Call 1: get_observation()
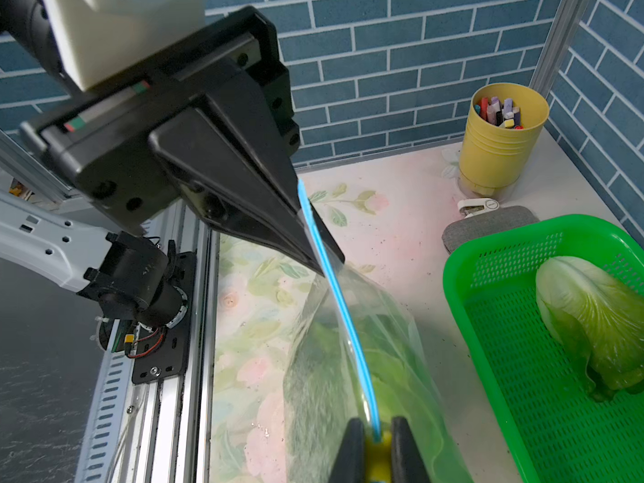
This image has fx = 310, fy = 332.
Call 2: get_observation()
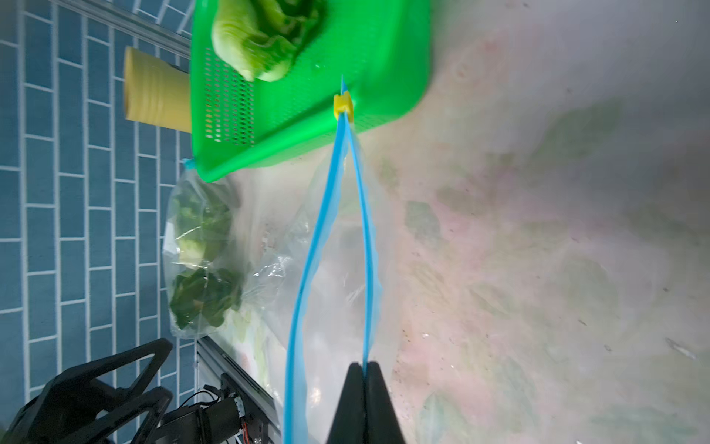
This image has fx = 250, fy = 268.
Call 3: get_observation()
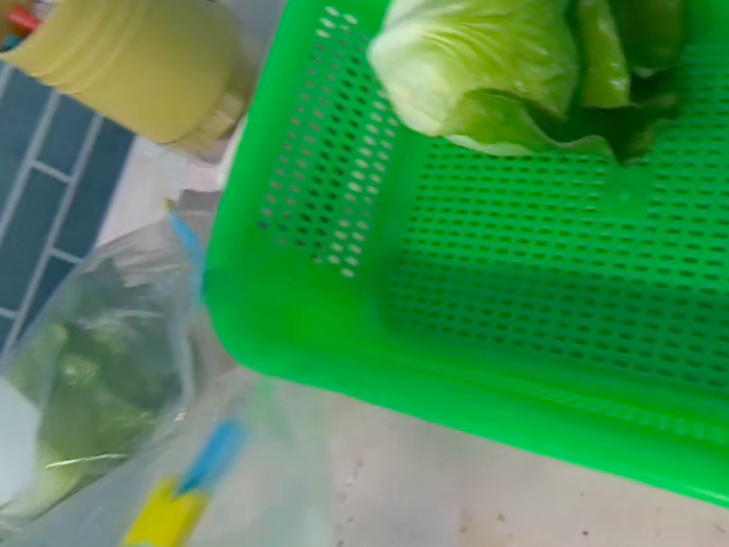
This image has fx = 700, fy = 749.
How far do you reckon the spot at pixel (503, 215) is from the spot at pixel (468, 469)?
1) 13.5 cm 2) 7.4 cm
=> 1)
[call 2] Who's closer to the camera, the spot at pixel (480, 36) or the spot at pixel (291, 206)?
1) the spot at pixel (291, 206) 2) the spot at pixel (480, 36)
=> 2)
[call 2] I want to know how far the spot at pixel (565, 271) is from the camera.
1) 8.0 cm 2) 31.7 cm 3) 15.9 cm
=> 3)
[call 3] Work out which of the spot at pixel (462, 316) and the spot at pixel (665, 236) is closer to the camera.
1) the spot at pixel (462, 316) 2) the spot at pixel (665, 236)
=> 2)
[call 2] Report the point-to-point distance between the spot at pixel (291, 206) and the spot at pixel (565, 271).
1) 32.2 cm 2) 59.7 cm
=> 1)
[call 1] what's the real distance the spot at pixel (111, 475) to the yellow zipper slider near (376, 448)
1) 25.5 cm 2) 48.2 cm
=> 2)
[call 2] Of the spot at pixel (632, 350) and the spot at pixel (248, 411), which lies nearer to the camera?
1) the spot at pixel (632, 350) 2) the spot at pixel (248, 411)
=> 1)
